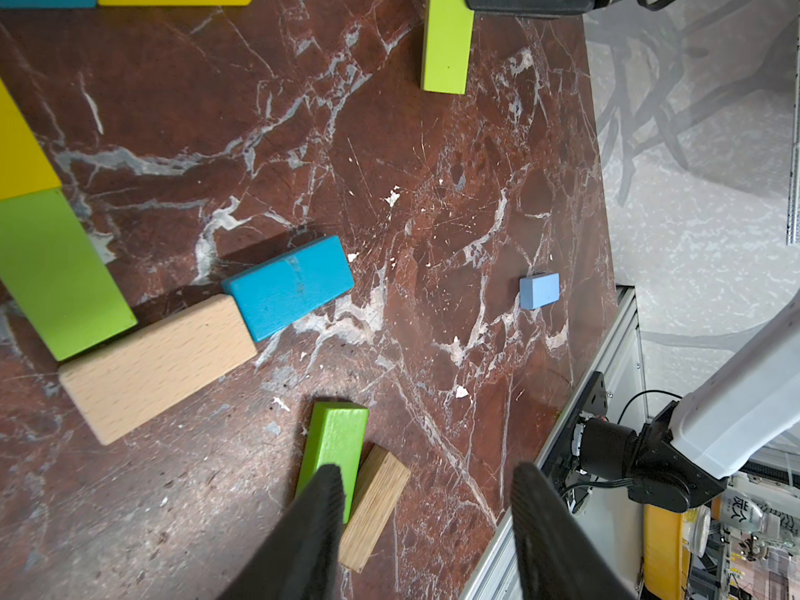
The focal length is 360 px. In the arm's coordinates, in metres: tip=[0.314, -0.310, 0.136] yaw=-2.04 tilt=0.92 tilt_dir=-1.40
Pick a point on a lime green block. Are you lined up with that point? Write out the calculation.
Lime green block: at (27, 232)
Where the gripper would land, going straight down: (250, 391)
Gap right in the image: about -0.076 m
Gap up in the image: about 0.066 m
Image right, in the arm's axes = (cos(yaw), sin(yaw)) = (cos(-2.04), sin(-2.04)) = (-0.452, -0.892)
Image up, in the arm's axes = (-sin(yaw), cos(yaw)) = (0.892, -0.452)
Move = gap right * image right + gap up * image up = -0.076 * (-0.452, -0.892) + 0.066 * (0.892, -0.452) = (0.093, 0.038) m
Target = tip + move = (0.314, -0.310) + (0.093, 0.038) = (0.407, -0.272) m
Length of the move = sqrt(0.093^2 + 0.038^2) = 0.100 m
Lined up (within 0.02 m)? 0.100 >= 0.02, so no
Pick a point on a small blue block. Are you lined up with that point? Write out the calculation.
Small blue block: at (279, 290)
Where the gripper would land, going straight down: (250, 391)
Gap right in the image: about 0.006 m
Gap up in the image: about 0.048 m
Image right, in the arm's axes = (cos(yaw), sin(yaw)) = (cos(-2.04), sin(-2.04)) = (-0.452, -0.892)
Image up, in the arm's axes = (-sin(yaw), cos(yaw)) = (0.892, -0.452)
Move = gap right * image right + gap up * image up = 0.006 * (-0.452, -0.892) + 0.048 * (0.892, -0.452) = (0.040, -0.027) m
Target = tip + move = (0.314, -0.310) + (0.040, -0.027) = (0.354, -0.337) m
Length of the move = sqrt(0.040^2 + (-0.027)^2) = 0.048 m
Lined up (within 0.02 m)? 0.048 >= 0.02, so no
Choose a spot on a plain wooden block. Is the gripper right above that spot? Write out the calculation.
Plain wooden block: at (130, 379)
Where the gripper would land, going straight down: (250, 391)
Gap right in the image: about -0.050 m
Gap up in the image: about 0.016 m
Image right, in the arm's axes = (cos(yaw), sin(yaw)) = (cos(-2.04), sin(-2.04)) = (-0.452, -0.892)
Image up, in the arm's axes = (-sin(yaw), cos(yaw)) = (0.892, -0.452)
Move = gap right * image right + gap up * image up = -0.050 * (-0.452, -0.892) + 0.016 * (0.892, -0.452) = (0.037, 0.037) m
Target = tip + move = (0.314, -0.310) + (0.037, 0.037) = (0.351, -0.273) m
Length of the move = sqrt(0.037^2 + 0.037^2) = 0.052 m
Lined up (within 0.02 m)? 0.052 >= 0.02, so no
